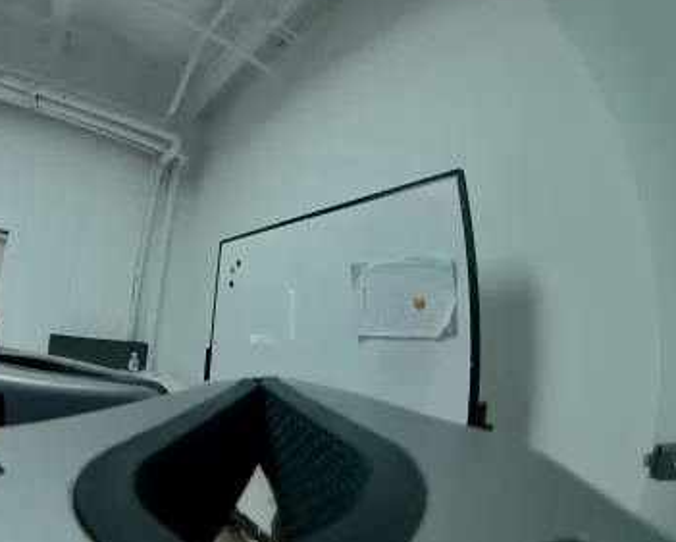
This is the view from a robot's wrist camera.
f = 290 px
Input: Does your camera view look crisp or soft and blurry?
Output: It looks soft and somewhat blurry, with little fine detail.
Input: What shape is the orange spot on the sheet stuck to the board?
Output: The orange spot is roughly round.
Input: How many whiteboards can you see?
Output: Just one.
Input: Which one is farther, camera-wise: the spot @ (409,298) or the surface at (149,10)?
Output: surface at (149,10)
